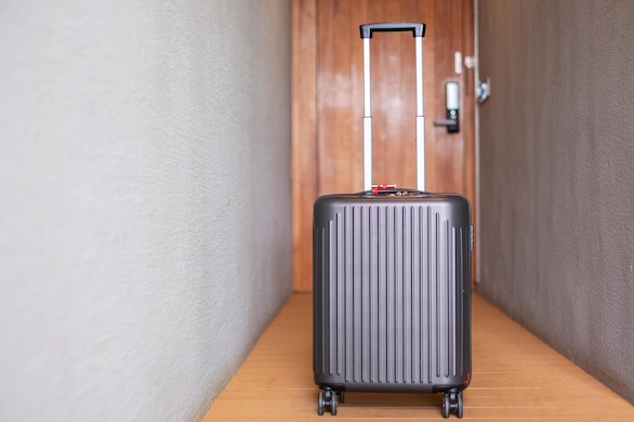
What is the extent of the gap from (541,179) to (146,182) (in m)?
1.65

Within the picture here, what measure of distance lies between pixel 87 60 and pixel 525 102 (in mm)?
2034

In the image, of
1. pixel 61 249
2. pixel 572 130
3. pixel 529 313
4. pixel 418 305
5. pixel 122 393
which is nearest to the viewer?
pixel 61 249

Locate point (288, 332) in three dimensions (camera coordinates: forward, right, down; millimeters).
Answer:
(2543, -114, 485)

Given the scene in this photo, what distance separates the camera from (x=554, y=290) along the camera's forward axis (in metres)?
2.21

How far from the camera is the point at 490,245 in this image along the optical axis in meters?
3.18

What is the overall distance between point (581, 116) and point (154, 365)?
1.45m

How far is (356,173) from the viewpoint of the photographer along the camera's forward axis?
365cm

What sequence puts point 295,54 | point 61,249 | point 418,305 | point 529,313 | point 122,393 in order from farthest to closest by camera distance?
point 295,54
point 529,313
point 418,305
point 122,393
point 61,249

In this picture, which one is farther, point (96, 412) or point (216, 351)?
point (216, 351)

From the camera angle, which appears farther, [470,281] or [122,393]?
[470,281]

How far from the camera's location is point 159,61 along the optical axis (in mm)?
1229

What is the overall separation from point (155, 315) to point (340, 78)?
2665mm

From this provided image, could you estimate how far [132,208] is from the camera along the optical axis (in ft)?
3.55

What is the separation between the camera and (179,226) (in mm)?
1361

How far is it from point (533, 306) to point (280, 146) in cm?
141

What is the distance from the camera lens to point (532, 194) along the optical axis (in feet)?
8.09

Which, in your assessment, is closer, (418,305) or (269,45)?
(418,305)

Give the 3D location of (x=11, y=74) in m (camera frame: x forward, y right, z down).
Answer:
(0.72, -0.35, -0.16)

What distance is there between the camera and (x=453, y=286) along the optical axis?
1502 millimetres

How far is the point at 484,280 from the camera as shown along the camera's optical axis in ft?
11.0

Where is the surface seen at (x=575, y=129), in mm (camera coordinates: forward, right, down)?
(1991, 805, -255)

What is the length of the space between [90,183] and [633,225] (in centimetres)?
128
